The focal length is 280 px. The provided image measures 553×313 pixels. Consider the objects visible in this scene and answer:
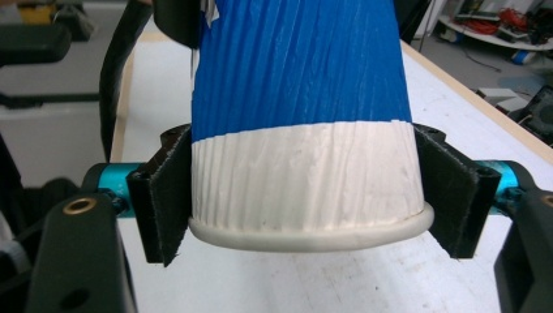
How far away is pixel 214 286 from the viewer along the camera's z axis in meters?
0.215

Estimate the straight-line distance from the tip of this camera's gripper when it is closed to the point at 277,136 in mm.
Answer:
44

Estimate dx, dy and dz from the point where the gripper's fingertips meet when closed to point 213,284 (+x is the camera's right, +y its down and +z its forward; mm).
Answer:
(-57, 92, 103)

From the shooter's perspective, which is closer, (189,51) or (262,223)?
(262,223)

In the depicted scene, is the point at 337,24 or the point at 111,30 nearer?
the point at 337,24

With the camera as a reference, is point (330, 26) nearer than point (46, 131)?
Yes

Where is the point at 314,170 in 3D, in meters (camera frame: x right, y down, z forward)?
(0.009, 0.003, 0.070)

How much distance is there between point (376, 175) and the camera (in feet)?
0.238

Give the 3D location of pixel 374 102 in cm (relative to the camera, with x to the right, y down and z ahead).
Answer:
(2.6, -1.4, 7.4)

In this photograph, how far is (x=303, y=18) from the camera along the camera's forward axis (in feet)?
0.231

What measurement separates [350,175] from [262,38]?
0.134 ft

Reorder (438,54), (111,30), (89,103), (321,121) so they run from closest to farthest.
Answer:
(321,121)
(89,103)
(111,30)
(438,54)

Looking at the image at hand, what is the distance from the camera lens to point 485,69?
2.248 metres

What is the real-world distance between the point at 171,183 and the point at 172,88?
353mm

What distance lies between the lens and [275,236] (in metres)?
0.071

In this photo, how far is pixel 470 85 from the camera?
6.656ft

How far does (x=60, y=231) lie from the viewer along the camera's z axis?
60 millimetres

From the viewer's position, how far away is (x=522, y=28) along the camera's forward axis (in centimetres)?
239.4

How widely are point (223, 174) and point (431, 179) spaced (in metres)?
0.066

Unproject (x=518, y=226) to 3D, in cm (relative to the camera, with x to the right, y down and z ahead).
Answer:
(5.8, 1.7, 6.7)

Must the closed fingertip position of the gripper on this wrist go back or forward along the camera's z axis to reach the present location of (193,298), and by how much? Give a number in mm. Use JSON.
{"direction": "forward", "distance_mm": 96}

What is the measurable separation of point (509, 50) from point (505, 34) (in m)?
0.305

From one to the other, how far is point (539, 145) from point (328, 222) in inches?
18.64

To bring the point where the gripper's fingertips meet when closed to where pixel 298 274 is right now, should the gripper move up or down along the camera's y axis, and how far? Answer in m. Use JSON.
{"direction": "down", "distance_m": 0.089}

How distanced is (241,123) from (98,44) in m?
2.137

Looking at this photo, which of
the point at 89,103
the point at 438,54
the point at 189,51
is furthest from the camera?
the point at 438,54

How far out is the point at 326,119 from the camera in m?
0.071
